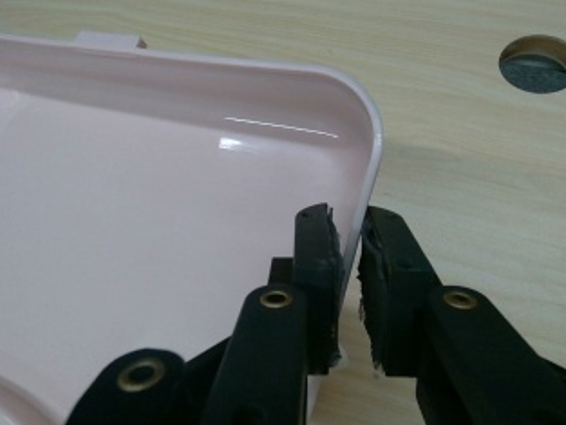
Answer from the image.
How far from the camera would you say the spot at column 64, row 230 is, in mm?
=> Approx. 191 mm.
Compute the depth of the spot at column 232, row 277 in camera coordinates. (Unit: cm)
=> Approx. 16 cm.
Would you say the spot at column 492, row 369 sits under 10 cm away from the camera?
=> Yes.
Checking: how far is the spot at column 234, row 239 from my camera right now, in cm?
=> Approx. 17 cm.
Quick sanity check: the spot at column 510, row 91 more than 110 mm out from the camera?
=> Yes.
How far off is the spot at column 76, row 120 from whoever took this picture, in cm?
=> Approx. 21 cm.
